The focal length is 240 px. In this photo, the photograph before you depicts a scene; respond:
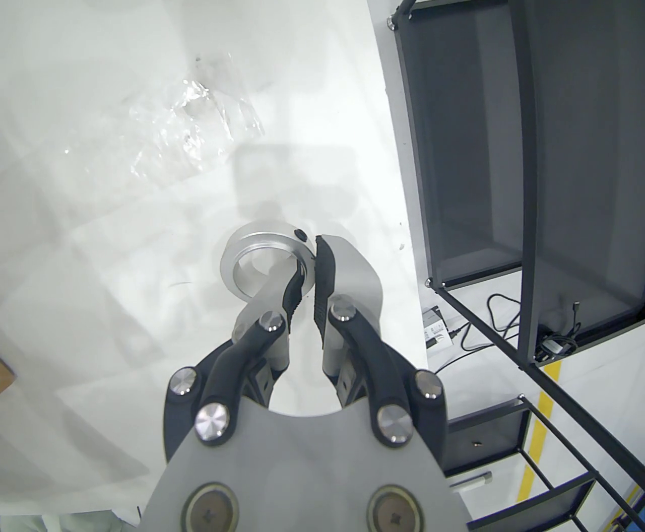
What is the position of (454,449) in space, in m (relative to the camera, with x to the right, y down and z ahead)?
(0.676, 0.915, 1.062)

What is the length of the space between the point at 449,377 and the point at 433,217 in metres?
0.715

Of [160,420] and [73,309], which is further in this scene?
[160,420]

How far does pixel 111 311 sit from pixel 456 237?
0.831 meters

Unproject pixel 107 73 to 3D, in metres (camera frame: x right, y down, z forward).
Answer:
(-0.099, -0.089, 0.107)

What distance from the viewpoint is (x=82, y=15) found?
96 millimetres

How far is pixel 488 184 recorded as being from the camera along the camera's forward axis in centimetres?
68.4

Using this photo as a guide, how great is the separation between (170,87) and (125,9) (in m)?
0.040

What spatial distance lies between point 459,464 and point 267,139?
1654mm

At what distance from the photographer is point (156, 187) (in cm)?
12.9

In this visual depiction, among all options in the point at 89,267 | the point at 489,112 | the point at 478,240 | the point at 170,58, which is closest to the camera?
the point at 170,58

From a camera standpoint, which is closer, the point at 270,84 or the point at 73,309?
the point at 270,84

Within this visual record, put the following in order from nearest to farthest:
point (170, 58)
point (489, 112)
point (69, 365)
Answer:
1. point (170, 58)
2. point (69, 365)
3. point (489, 112)

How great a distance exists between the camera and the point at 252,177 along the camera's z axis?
0.430ft

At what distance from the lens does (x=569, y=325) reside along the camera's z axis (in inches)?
17.43

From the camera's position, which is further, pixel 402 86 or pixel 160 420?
pixel 402 86

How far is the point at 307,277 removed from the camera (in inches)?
4.98

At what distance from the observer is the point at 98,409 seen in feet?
0.600

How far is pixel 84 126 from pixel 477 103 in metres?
0.824

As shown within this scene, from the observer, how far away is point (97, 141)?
0.118 metres

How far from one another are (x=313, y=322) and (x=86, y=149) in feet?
0.540

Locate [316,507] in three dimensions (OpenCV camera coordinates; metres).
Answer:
(0.001, 0.051, 0.045)

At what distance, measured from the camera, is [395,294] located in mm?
167
